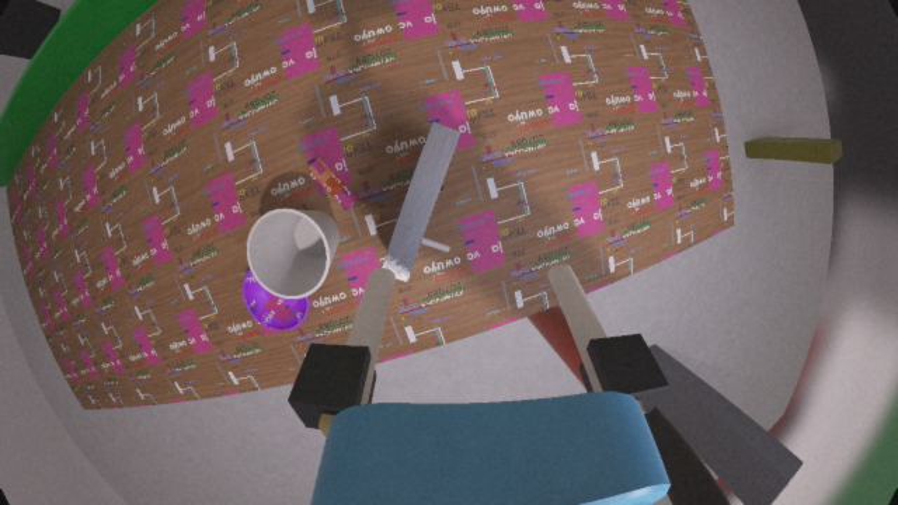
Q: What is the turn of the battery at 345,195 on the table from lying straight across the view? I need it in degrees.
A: Approx. 49°.
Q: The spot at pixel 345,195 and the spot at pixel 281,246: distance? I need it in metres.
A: Approx. 0.10 metres.
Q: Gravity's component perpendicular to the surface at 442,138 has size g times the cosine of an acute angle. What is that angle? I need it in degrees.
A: Approx. 0°.
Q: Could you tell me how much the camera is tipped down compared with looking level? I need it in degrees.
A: Approx. 75°.
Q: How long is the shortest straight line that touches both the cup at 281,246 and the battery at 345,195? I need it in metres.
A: Approx. 0.02 metres.
